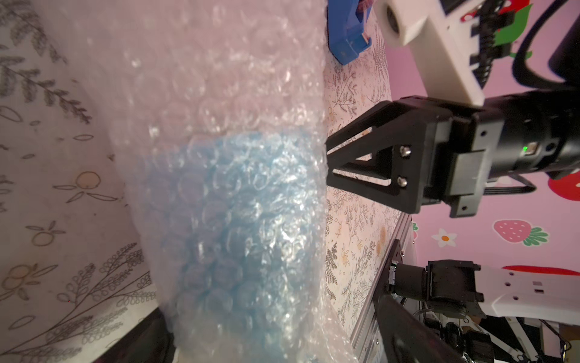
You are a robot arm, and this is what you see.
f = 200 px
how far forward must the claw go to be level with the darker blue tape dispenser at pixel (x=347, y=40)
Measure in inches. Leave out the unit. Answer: 10.4
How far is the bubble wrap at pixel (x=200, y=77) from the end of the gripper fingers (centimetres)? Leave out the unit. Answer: 9.1
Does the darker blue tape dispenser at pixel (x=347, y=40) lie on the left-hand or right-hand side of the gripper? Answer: right
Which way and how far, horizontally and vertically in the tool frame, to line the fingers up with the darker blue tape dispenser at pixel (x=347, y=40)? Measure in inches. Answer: right by 3.4, up by 5.1
